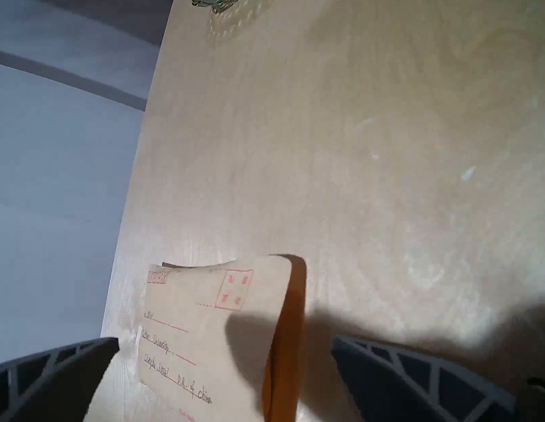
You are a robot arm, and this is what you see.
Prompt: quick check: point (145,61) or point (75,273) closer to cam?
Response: point (75,273)

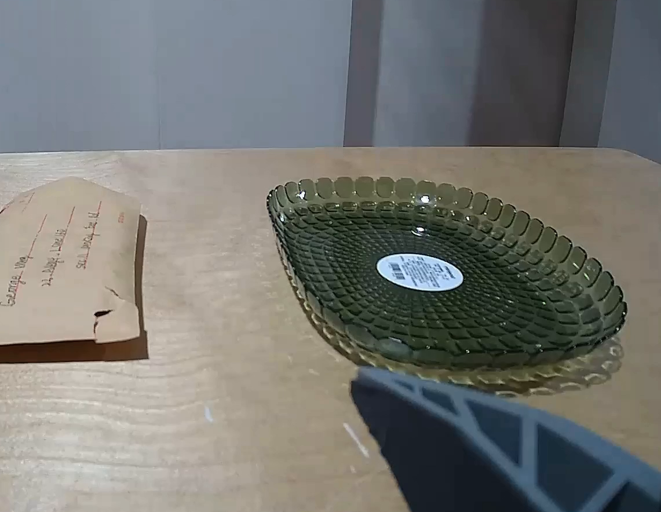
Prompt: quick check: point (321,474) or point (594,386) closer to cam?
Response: point (321,474)

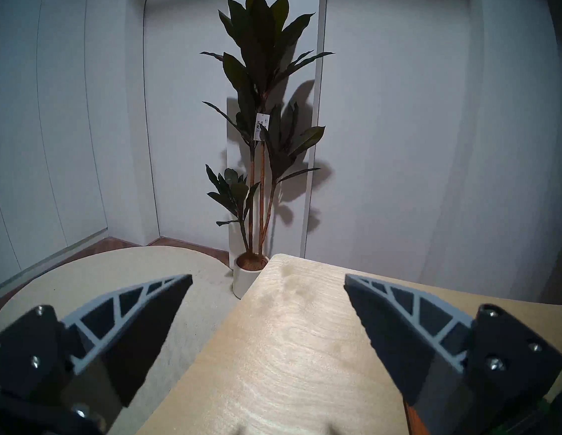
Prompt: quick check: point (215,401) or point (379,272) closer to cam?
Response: point (215,401)

